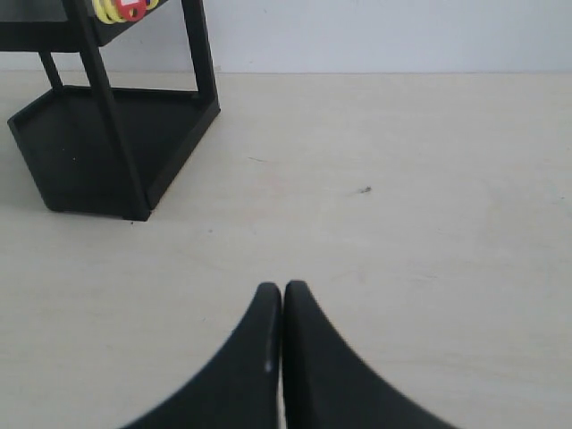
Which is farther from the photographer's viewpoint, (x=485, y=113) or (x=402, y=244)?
(x=485, y=113)

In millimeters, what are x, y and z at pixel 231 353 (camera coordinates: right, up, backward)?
(-10, -29, -81)

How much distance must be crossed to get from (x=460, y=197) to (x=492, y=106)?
20.3 cm

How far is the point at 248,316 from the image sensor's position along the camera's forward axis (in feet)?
0.311

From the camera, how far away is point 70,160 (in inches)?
18.73

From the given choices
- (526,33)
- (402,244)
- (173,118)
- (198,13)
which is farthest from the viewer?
(526,33)

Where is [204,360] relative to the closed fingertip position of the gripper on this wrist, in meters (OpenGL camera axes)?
(-0.053, -0.077, -0.174)

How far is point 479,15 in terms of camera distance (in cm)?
59.2

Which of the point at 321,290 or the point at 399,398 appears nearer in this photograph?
the point at 399,398

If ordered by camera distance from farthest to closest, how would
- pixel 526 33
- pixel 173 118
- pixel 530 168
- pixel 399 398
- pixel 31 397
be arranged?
pixel 526 33
pixel 173 118
pixel 530 168
pixel 31 397
pixel 399 398

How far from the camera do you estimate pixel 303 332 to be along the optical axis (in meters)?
0.089

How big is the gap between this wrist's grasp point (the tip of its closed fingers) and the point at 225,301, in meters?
0.223

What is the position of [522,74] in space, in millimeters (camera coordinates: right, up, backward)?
(335, 172, -627)

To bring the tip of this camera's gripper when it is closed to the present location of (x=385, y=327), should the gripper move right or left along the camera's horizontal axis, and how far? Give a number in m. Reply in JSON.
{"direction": "right", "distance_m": 0.071}

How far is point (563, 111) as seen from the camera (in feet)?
1.764

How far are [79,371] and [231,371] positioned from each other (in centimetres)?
26.8

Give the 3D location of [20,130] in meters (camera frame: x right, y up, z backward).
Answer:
(-0.317, 0.079, -0.533)

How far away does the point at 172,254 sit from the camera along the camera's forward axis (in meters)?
0.377

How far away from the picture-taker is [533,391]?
26.5 cm

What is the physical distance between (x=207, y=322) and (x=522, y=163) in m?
0.351

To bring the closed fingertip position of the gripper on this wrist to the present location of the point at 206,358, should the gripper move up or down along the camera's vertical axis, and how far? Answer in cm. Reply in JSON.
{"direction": "down", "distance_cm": 7.7}

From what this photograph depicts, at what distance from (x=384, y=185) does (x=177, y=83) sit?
0.383 metres

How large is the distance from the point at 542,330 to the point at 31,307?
368 mm

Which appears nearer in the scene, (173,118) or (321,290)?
(321,290)

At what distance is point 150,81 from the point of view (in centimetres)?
68.0

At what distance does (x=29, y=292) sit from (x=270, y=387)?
1.139 feet

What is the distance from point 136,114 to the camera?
55.3cm
